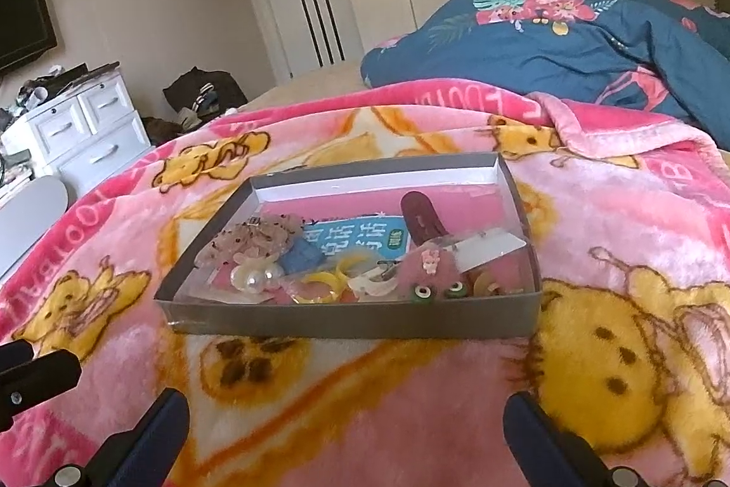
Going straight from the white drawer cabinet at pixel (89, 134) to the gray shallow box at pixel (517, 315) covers 163.9 cm.
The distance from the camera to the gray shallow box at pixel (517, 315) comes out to 23.2 cm.
